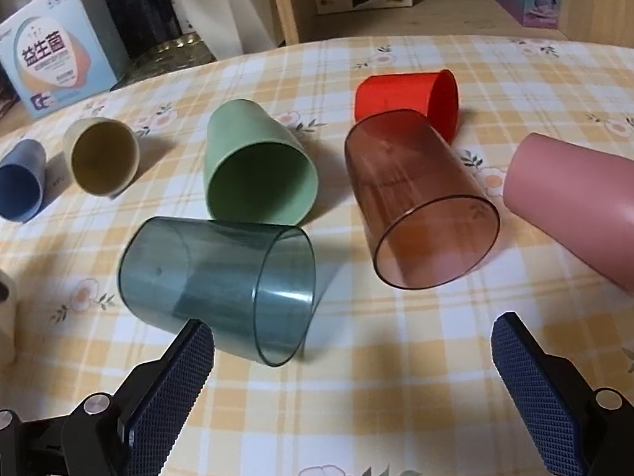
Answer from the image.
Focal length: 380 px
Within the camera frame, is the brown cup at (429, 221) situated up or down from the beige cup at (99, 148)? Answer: down
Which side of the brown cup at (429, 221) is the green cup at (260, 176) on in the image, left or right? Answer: left
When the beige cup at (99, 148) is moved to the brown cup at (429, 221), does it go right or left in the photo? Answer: right
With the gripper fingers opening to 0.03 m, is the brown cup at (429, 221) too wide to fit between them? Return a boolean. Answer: true
